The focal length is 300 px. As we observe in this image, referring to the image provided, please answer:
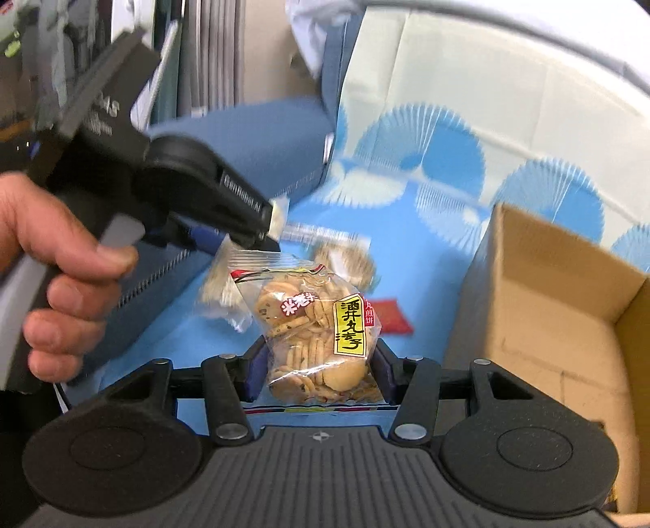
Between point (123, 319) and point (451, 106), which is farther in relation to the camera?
point (451, 106)

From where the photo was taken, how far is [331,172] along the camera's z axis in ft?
2.09

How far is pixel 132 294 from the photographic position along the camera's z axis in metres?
0.28

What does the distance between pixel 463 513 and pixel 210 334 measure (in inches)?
12.07

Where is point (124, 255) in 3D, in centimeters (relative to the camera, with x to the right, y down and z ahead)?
(-10.5, -0.9, 13.7)

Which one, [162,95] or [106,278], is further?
[162,95]

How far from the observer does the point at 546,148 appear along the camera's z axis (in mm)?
436

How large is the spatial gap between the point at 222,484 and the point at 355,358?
7.6cm

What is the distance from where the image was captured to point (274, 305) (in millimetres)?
123

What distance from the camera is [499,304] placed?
0.18 metres

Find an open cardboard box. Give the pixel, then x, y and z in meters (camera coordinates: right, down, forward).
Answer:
(540, 308), at (0.292, 0.049, 0.327)

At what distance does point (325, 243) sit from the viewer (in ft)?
1.33

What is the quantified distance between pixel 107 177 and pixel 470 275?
0.37 m

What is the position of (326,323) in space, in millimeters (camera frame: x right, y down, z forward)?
(2, 20, 118)

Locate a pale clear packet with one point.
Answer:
(281,212)

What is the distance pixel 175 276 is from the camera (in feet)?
1.10

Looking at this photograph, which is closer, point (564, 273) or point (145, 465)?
point (145, 465)

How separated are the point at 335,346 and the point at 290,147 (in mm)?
440

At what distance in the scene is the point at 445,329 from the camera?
1.103 ft
